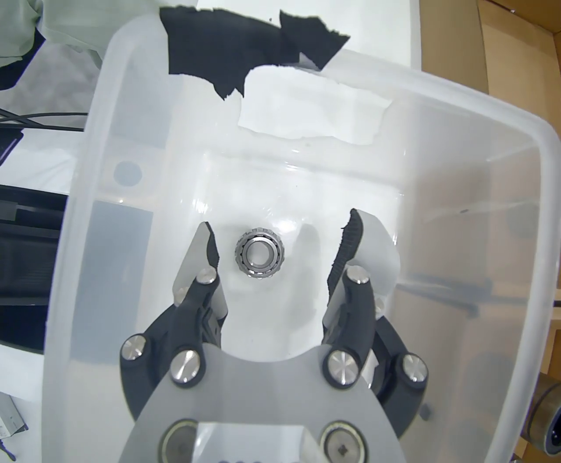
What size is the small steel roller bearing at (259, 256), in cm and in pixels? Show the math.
Actual size ~ 3.7 cm
Opposite edges: (259, 228), (259, 278)
Size in the image = 278 - 228 = 50 px
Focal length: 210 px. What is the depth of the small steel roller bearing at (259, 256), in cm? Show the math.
Depth = focal length * actual size / size in the image = 210 * 3.7 / 50 = 15.5 cm
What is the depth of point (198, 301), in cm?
7.8
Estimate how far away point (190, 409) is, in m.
0.05
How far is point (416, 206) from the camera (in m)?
0.16
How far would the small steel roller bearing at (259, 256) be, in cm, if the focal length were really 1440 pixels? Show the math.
Depth = focal length * actual size / size in the image = 1440 * 3.7 / 50 = 106.6 cm
